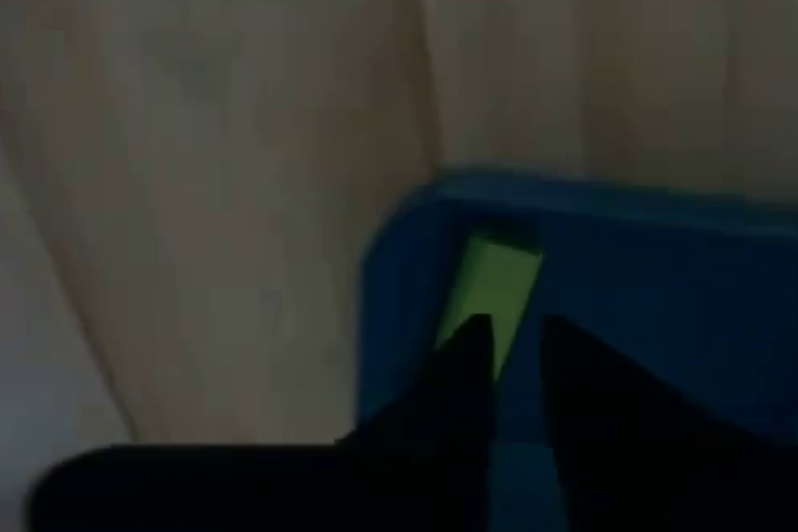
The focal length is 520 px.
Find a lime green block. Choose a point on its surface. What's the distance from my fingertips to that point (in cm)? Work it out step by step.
Where the fingertips would meet: at (514, 338), depth ≈ 11.0 cm
Lime green block: at (495, 282), depth ≈ 16.4 cm
Ahead = object depth - fingertip depth = 16.4 - 11.0 = 5.4 cm
Right of the fingertips ≈ -0.1 cm
Down from the fingertips ≈ -0.8 cm
Total distance = √(ahead² + right² + down²) = √(5.4² + (-0.1)² + (-0.8)²) = 5.5 cm
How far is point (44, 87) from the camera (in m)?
0.159
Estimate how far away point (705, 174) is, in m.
0.180
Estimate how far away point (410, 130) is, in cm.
17.0
